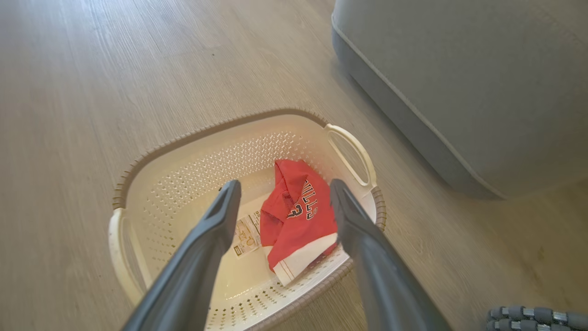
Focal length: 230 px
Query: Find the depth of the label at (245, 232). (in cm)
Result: Roughly 38.4 cm.
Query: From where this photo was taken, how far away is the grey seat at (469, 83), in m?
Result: I'd estimate 0.359 m.
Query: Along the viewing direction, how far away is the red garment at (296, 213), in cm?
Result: It's roughly 33.0 cm from the lens.
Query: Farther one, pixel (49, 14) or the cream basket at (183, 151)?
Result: Pixel (49, 14) sits farther back.
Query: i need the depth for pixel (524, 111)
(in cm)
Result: It's 31.2 cm away.
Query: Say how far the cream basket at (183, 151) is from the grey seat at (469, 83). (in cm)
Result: Around 45.2 cm.
